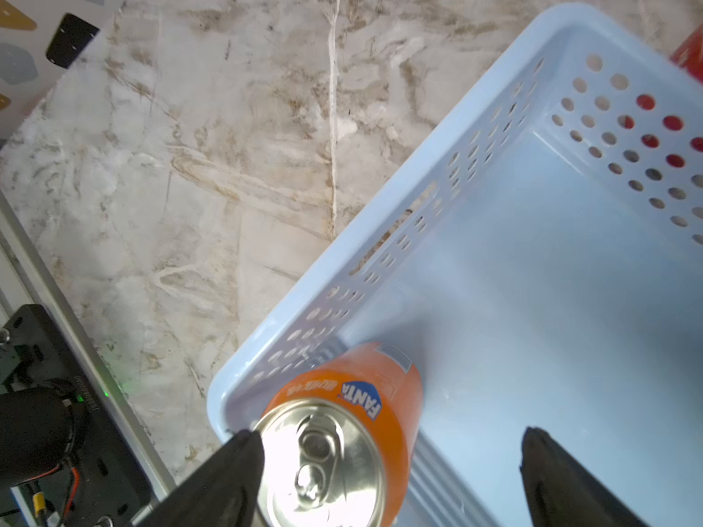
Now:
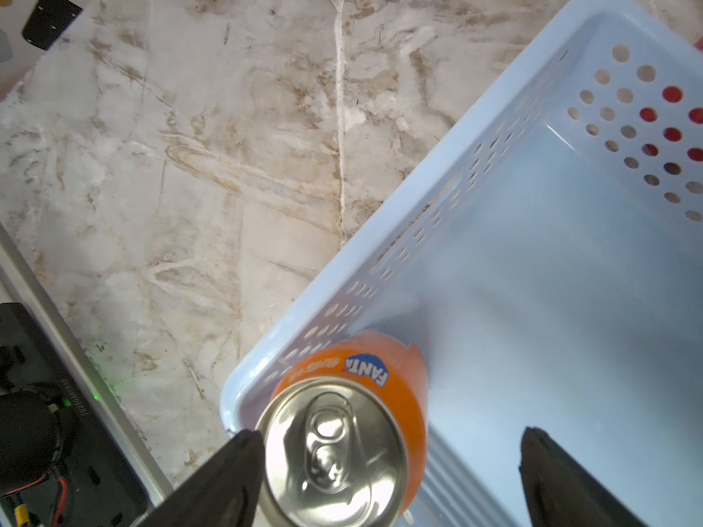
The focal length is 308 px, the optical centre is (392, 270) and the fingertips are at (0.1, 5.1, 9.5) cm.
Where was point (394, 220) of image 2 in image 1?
[373, 224]
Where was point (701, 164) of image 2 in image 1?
[680, 170]
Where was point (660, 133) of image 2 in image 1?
[639, 140]
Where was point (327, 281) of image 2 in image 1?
[308, 285]
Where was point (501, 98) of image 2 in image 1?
[477, 105]
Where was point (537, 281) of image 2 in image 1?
[526, 286]
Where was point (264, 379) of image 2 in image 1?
[250, 379]
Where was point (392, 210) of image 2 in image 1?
[371, 214]
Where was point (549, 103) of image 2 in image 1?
[533, 110]
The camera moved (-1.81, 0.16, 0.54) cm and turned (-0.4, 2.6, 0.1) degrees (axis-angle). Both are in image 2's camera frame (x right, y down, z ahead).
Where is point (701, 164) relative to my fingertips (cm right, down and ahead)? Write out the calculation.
Match in image 1: (680, 170)
Lens distortion: small
Corrected for the turn = (680, 170) rotated by (0.4, -2.6, -0.1) degrees = (655, 171)
Disparity in x = 655 - 701 = -46 px
Pixels from centre = 655 - 392 = 263 px
Depth = (focal length × move right - pixels from centre × move ahead) / disparity = (308 × (-1.81) - 263 × 0.54) / (-46) = (-557.48 - 142.02) / (-46) = -699.5 / (-46) = 15.2 cm
Right of the camera ≈ 15.3 cm
Down from the camera ≈ -4.9 cm
Offset = (right, down, depth) - fingertips = (15.3, -4.9, 15.2) - (0.1, 5.1, 9.5) = (15.2, -10.0, 5.7) cm
Between the fingers? no
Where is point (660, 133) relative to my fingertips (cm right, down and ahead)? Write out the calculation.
Match in image 1: (639, 140)
Lens distortion: small
Corrected for the turn = (639, 140) rotated by (0.4, -2.6, -0.1) degrees = (617, 142)
Disparity in x = 617 - 660 = -43 px
Pixels from centre = 617 - 392 = 225 px
Depth = (focal length × move right - pixels from centre × move ahead) / disparity = (308 × (-1.81) - 225 × 0.54) / (-43) = (-557.48 - 121.5) / (-43) = -678.98 / (-43) = 15.8 cm
Right of the camera ≈ 13.8 cm
Down from the camera ≈ -6.6 cm
Offset = (right, down, depth) - fingertips = (13.8, -6.6, 15.8) - (0.1, 5.1, 9.5) = (13.7, -11.7, 6.3) cm
Between the fingers? no
